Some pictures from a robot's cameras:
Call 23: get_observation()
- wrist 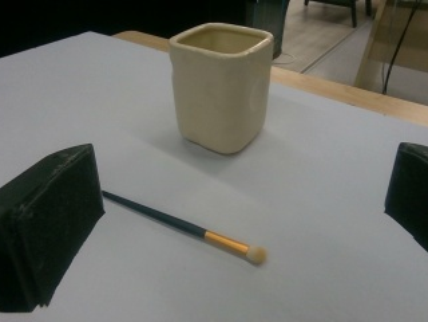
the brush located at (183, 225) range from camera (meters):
0.236
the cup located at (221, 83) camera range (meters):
0.251
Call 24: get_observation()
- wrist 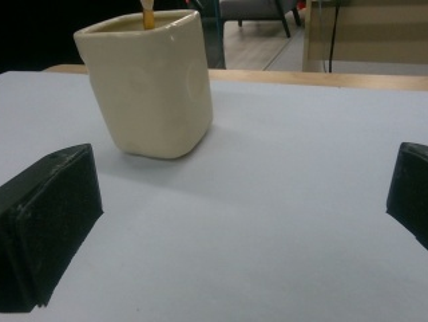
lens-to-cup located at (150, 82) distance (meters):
0.212
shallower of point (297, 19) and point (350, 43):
point (350, 43)
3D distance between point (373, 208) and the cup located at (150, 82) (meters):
0.175
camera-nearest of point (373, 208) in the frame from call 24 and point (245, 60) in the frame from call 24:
point (373, 208) in the frame from call 24
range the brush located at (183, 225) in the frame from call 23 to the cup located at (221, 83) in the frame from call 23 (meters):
0.124
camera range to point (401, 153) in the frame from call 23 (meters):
0.081
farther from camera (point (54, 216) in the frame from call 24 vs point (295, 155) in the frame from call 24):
point (295, 155) in the frame from call 24
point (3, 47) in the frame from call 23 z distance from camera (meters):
1.071
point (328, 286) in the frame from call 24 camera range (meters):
0.148
